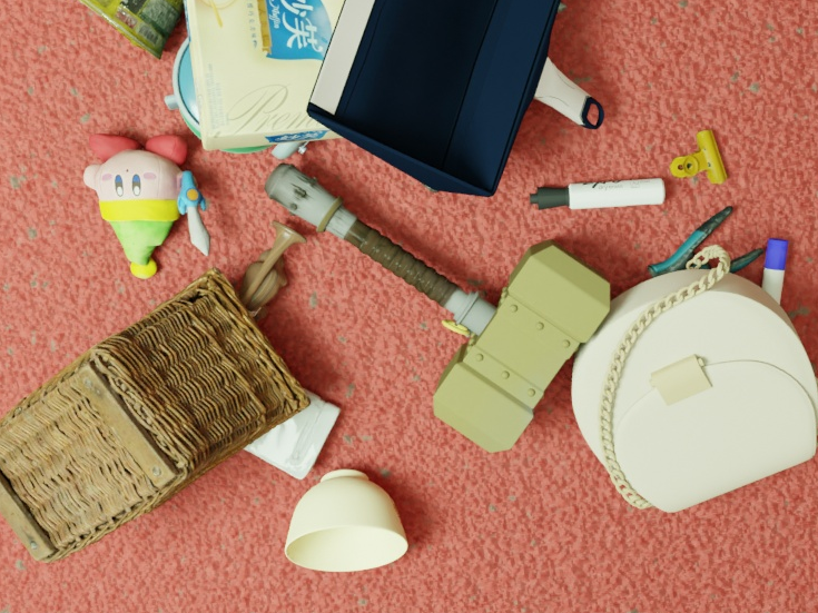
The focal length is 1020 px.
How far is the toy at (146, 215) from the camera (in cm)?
99.5
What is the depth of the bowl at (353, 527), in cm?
100.3
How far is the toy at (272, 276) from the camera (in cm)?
99.9
